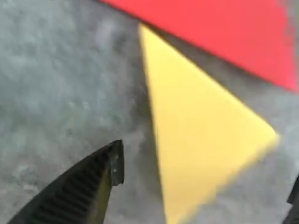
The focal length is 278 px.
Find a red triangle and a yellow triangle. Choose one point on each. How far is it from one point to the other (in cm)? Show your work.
Red triangle: at (199, 7), depth: about 10.6 cm
Yellow triangle: at (199, 131), depth: about 11.8 cm
Gap across the image: about 4.8 cm
Depth gap = 11.8 - 10.6 = 1.2 cm
Total distance = sqrt(gap across the image^2 + depth gap^2) = sqrt(4.8^2 + 1.2^2) = 4.9 cm
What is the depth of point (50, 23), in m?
0.113
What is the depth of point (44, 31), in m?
0.114
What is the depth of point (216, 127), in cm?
11.8
